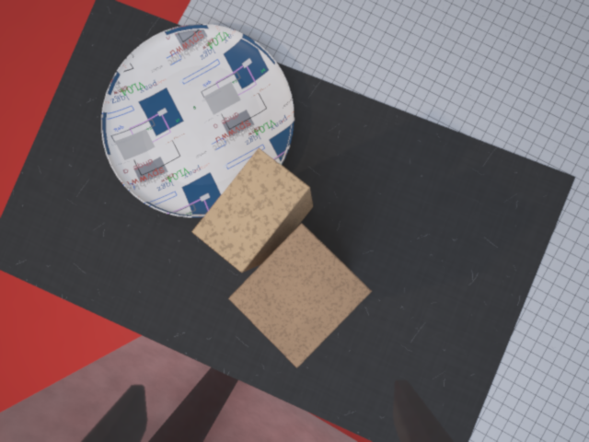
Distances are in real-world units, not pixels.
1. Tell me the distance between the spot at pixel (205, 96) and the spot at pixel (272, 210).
About 27.8 centimetres.
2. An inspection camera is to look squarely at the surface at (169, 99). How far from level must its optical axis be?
About 90 deg.
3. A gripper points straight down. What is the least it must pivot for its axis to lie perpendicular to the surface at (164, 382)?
About 90 deg.
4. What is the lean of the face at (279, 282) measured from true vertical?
About 90 deg.
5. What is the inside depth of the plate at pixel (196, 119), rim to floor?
About 2.3 centimetres.
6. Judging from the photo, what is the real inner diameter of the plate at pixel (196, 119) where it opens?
About 25.5 centimetres.
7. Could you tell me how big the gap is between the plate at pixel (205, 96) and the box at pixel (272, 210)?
About 0.6 centimetres.
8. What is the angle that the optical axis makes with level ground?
About 85 deg.
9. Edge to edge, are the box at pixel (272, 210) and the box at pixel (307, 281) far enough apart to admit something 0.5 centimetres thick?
Yes.
